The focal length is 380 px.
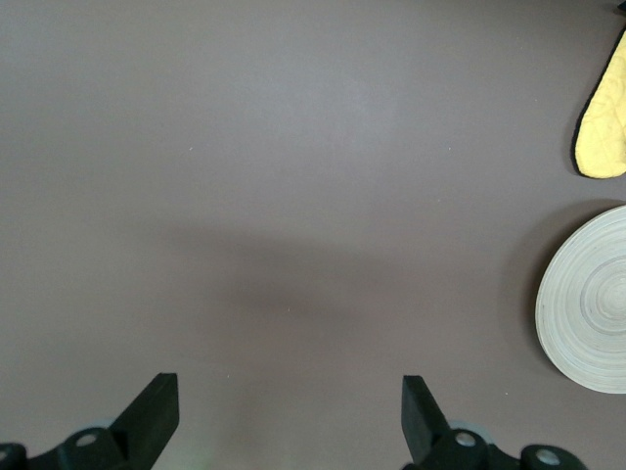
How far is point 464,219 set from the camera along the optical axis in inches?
22.24

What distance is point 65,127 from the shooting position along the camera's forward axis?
0.529 metres

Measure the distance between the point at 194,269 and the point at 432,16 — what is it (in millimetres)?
492

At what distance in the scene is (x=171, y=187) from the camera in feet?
1.795

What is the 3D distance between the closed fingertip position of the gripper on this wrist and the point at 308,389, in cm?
48.5

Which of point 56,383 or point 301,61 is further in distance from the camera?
point 56,383

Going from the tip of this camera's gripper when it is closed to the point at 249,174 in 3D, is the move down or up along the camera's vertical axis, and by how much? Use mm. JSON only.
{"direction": "up", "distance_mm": 155}

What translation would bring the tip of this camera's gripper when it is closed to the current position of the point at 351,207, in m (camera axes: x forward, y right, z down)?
(0.393, 0.062, -0.109)

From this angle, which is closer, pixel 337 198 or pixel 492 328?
pixel 337 198

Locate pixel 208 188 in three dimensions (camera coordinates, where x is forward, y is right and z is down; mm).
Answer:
(548, -155, -73)

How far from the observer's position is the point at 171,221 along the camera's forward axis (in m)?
0.557

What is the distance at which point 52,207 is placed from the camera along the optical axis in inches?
21.67

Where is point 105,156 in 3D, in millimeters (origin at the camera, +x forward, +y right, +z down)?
(538, -302, -119)

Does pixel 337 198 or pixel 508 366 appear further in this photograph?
pixel 508 366

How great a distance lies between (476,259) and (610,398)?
34.2cm

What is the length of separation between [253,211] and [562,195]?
1.508ft

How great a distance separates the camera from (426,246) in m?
0.572

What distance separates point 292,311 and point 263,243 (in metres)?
0.116

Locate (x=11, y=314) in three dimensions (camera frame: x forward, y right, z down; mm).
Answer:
(581, -471, 117)

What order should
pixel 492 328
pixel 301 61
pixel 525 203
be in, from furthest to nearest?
1. pixel 492 328
2. pixel 525 203
3. pixel 301 61

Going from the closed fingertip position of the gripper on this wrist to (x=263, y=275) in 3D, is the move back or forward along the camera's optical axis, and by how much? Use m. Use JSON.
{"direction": "forward", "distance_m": 0.410}

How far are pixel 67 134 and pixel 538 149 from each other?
0.675m

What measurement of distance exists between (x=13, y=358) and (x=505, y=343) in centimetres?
78.3

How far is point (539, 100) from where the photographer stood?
0.533 metres

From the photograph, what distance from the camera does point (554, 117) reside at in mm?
538

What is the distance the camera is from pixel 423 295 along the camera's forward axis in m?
0.587

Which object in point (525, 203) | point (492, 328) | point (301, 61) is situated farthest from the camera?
point (492, 328)
